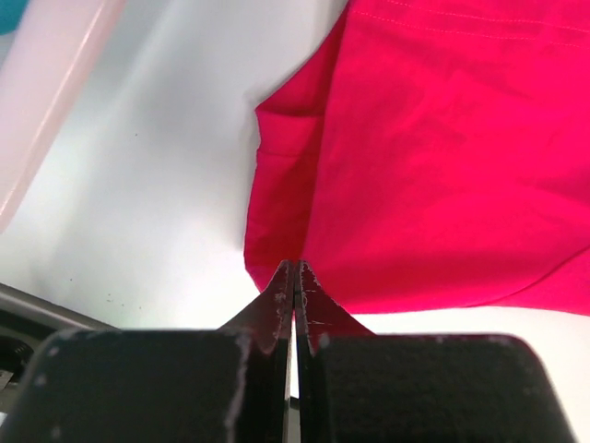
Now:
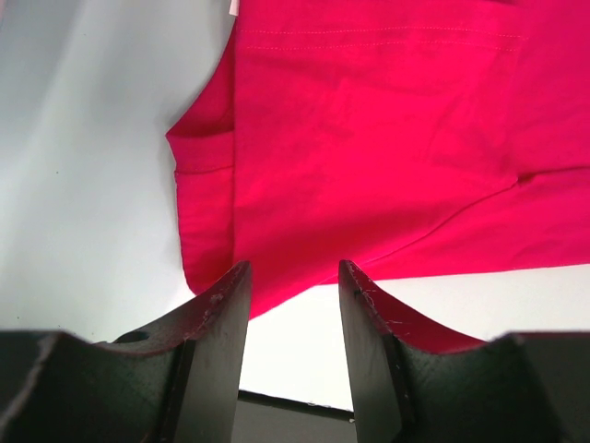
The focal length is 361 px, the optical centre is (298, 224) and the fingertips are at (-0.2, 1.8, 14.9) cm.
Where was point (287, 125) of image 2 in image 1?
[386, 114]
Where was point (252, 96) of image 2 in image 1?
[355, 71]
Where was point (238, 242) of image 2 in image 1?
[309, 242]
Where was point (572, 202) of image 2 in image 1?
out of view
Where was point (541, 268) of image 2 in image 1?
out of view
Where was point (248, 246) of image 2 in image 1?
[320, 252]
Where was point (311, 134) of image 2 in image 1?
[412, 128]
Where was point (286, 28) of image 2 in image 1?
[407, 1]
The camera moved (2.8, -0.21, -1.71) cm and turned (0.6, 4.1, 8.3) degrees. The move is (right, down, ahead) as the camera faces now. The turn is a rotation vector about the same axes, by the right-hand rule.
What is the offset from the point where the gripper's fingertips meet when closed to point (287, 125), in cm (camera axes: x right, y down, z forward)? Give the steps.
Match in image 1: (386, 114)
Lens distortion: small
Corrected for the turn = (386, 114) rotated by (-0.6, -4.1, -8.3) degrees = (343, 110)
Parallax in x = 343 − 287 = 56 px
Pixels from centre = 343 − 298 = 45 px
Depth = (focal length × move right − pixels from centre × move ahead) / parallax = (361 × 2.8 − 45 × (-1.71)) / 56 = (1010.8 − (-76.95)) / 56 = 1087.75 / 56 = 19.4 cm
Right of the camera = (x − centre x) × depth / focal length = (287 − 298) × 19.4 / 361 = -0.6 cm
Down from the camera = (y − centre y) × depth / focal length = (125 − 224) × 19.4 / 361 = -5.3 cm
Offset = (right, down, depth) − fingertips = (-0.6, -5.3, 19.4) − (-0.2, 1.8, 14.9) = (-0.4, -7.1, 4.5) cm
Between the fingers? no
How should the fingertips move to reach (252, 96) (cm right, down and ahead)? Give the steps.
Match in image 1: (355, 71)
Lens distortion: small
Corrected for the turn = (355, 71) rotated by (-0.6, -4.1, -8.3) degrees = (307, 72)
Parallax in x = 307 − 252 = 55 px
Pixels from centre = 307 − 298 = 9 px
Depth = (focal length × move right − pixels from centre × move ahead) / parallax = (361 × 2.8 − 9 × (-1.71)) / 55 = (1010.8 − (-15.39)) / 55 = 1026.19 / 55 = 18.7 cm
Right of the camera = (x − centre x) × depth / focal length = (252 − 298) × 18.7 / 361 = -2.4 cm
Down from the camera = (y − centre y) × depth / focal length = (96 − 224) × 18.7 / 361 = -6.6 cm
Offset = (right, down, depth) − fingertips = (-2.4, -6.6, 18.7) − (-0.2, 1.8, 14.9) = (-2.2, -8.4, 3.8) cm
Between the fingers? no
